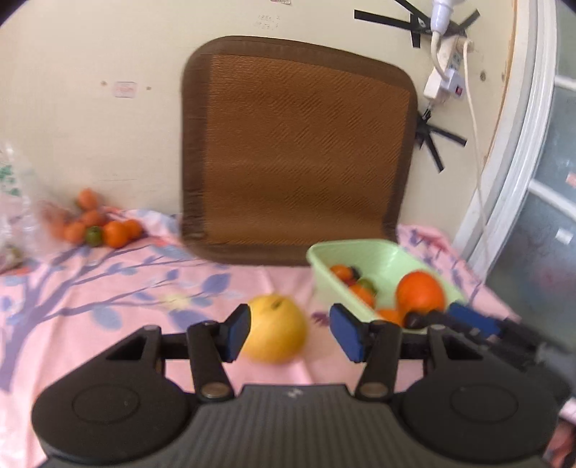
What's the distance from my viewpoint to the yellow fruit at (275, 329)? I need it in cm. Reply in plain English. The z-distance from the camera to the yellow fruit at (275, 329) is 20.5 cm.
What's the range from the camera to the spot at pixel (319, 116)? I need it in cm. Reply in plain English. In this image, the depth of the spot at pixel (319, 116) is roughly 37.0 cm.
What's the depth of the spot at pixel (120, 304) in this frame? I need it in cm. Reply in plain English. In this image, the depth of the spot at pixel (120, 304) is roughly 23.2 cm.
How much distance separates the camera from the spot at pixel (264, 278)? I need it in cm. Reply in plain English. From the viewpoint of this photo, the spot at pixel (264, 278) is 33.6 cm away.
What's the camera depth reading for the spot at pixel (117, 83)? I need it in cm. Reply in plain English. From the viewpoint of this photo, the spot at pixel (117, 83) is 27.0 cm away.
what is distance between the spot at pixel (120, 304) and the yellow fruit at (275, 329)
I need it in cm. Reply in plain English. Measured point to point, the spot at pixel (120, 304) and the yellow fruit at (275, 329) are 16.9 cm apart.
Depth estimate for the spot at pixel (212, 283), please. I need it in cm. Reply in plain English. From where the picture was taken, the spot at pixel (212, 283) is about 30.7 cm away.
